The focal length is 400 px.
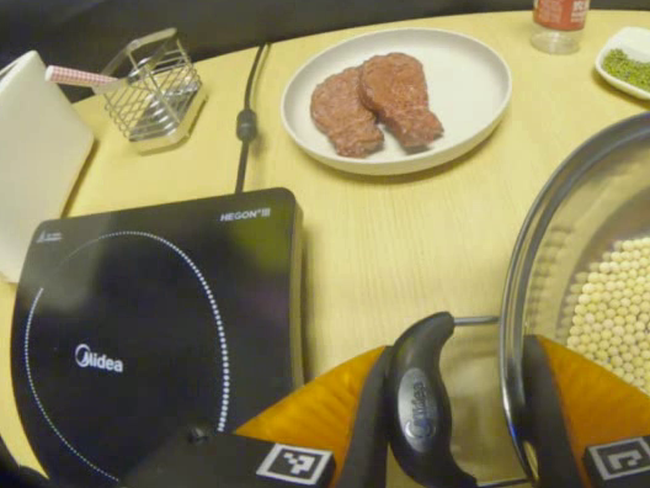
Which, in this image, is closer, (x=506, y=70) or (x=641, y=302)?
(x=641, y=302)

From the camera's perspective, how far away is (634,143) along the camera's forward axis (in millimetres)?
147

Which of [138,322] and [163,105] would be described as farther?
[163,105]

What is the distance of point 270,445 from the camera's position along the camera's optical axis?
8.6cm

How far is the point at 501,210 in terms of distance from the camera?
0.857 feet

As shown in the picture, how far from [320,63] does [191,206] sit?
22.9 centimetres

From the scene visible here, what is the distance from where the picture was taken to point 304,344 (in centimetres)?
25.2

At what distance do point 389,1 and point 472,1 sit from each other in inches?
4.46

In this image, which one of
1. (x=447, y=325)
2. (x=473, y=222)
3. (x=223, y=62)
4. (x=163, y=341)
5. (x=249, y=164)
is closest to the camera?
(x=447, y=325)

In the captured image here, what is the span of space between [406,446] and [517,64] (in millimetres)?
412

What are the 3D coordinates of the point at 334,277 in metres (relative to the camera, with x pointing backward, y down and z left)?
(-0.273, 0.027, -0.006)

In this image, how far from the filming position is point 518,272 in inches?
5.21

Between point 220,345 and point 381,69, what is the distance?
298 millimetres

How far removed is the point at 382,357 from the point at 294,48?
1.536 feet

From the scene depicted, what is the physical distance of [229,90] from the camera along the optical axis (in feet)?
1.45

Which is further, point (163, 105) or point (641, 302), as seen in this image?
point (163, 105)

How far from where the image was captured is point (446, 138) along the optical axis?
302mm

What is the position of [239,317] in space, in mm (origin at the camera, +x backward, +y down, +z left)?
(-214, 47, 49)

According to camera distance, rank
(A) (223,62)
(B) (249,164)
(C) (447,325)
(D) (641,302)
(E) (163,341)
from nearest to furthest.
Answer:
1. (C) (447,325)
2. (D) (641,302)
3. (E) (163,341)
4. (B) (249,164)
5. (A) (223,62)

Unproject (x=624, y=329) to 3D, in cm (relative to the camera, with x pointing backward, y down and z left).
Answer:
(-16.2, 6.1, -15.2)

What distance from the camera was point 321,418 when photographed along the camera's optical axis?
0.346ft

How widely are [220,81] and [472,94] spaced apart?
1.054ft

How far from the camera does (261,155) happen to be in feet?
1.18
